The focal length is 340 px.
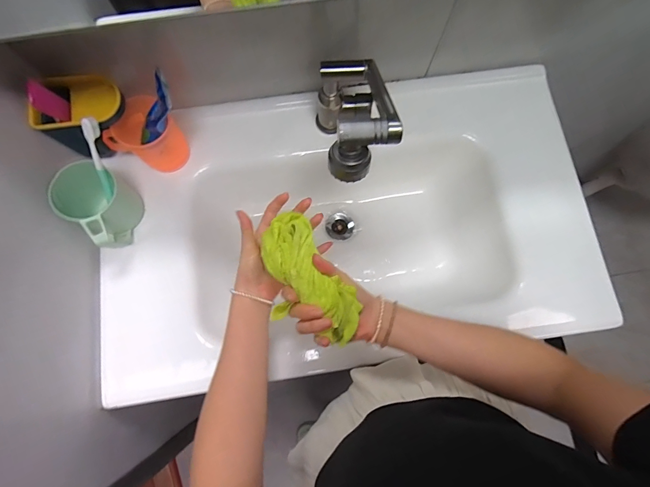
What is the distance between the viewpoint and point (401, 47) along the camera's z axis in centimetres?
57.5

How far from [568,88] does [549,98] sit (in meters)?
0.809

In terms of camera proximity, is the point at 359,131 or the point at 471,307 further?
the point at 471,307

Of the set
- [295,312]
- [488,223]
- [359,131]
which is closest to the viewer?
[359,131]

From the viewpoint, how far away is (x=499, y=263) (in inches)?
22.96

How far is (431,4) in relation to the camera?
1.673ft

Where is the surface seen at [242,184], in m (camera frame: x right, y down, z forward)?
(-0.155, -0.111, 0.647)

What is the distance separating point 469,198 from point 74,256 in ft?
2.067

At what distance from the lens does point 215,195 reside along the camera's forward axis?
2.032 ft

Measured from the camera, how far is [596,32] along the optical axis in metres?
1.023

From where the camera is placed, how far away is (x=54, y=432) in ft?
1.472

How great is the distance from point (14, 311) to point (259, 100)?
46.4 centimetres

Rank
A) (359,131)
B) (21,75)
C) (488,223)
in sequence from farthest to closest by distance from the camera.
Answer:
(488,223), (21,75), (359,131)

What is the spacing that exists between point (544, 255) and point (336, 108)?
0.478 metres

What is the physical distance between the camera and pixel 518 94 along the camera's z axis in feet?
1.965

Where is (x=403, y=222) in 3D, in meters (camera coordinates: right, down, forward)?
(0.155, -0.042, 0.678)

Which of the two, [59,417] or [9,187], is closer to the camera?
[9,187]

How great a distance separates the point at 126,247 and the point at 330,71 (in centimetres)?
41.4

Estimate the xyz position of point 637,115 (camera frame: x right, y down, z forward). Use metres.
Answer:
(0.927, -0.380, 1.022)

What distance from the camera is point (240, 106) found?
0.603 meters

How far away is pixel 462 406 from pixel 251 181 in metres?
0.499

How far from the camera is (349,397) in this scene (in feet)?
1.542

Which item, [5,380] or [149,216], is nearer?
[5,380]
